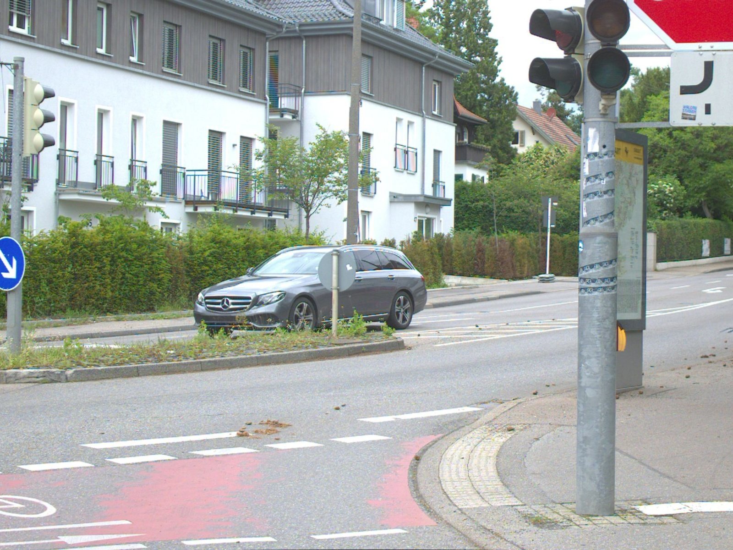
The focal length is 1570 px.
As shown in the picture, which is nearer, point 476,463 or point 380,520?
point 380,520

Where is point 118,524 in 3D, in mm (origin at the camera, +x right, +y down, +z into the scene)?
(-1379, 1376, 8742)

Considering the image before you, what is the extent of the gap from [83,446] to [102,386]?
4971 millimetres

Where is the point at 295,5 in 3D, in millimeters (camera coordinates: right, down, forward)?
(-2753, -10405, 60961)

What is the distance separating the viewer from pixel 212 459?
11256 mm

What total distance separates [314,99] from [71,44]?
59.4ft

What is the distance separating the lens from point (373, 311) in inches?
1016

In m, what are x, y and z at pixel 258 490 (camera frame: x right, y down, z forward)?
(-0.69, 1.36, 9.98)

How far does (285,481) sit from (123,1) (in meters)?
36.4

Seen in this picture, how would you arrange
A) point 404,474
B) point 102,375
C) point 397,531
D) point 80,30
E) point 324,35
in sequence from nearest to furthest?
point 397,531 → point 404,474 → point 102,375 → point 80,30 → point 324,35

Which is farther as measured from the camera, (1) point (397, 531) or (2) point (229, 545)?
(1) point (397, 531)

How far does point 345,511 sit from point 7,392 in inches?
295

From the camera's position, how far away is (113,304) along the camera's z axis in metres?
33.3

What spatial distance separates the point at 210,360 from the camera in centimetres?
1861

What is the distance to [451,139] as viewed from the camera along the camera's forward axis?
67.8m

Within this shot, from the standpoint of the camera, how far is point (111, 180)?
44.4 metres

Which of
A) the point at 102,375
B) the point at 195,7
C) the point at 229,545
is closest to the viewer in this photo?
the point at 229,545

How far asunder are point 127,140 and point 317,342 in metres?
25.3

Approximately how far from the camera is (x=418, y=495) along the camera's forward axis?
9973 millimetres

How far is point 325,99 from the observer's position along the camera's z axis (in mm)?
59431

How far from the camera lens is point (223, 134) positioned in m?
50.6

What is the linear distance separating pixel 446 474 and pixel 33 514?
3.06m

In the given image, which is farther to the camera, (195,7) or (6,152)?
(195,7)
